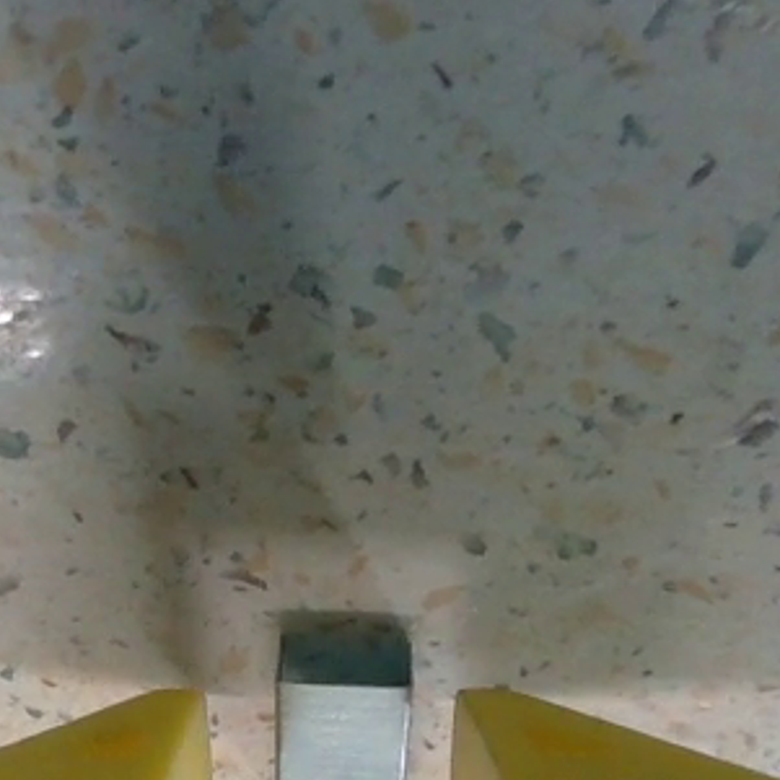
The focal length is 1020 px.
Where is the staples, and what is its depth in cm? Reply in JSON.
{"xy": [343, 770], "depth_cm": 10.1}
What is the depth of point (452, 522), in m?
0.089
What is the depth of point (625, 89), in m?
0.070
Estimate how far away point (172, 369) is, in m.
0.083
